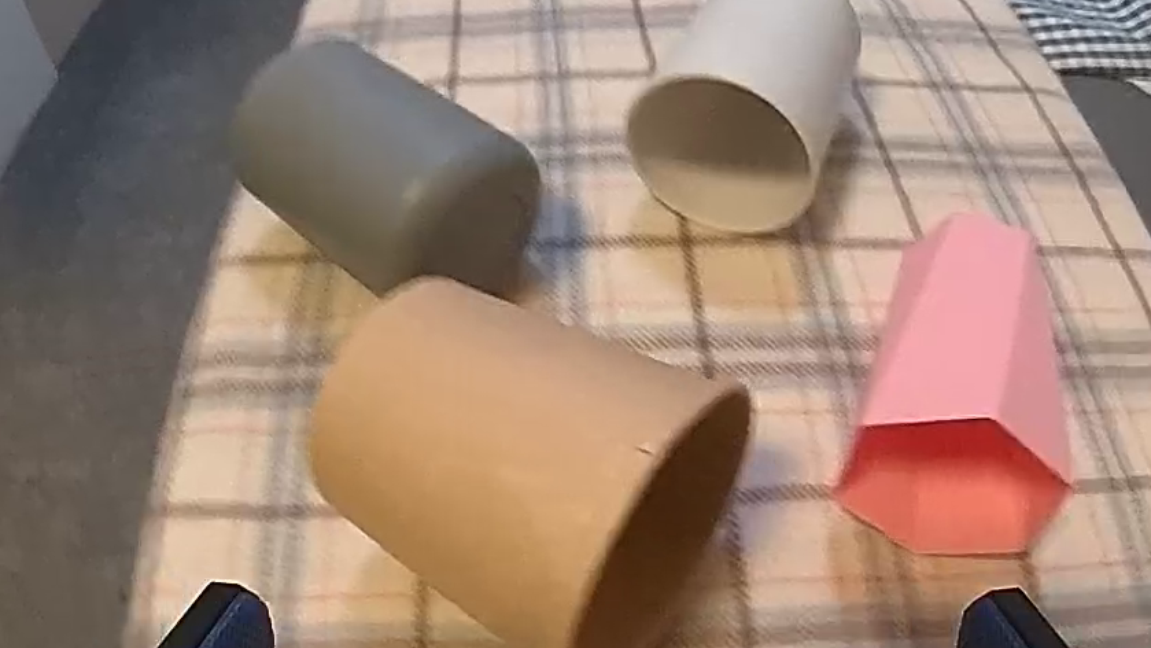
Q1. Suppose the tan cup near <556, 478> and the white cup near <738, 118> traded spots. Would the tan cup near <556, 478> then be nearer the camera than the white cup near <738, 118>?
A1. No.

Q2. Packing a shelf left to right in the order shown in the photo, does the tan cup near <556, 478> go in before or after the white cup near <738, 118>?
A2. Before.

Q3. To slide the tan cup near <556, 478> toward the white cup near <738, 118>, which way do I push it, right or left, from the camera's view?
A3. Right.

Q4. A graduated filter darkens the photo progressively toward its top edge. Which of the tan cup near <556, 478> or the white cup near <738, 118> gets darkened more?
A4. The white cup.

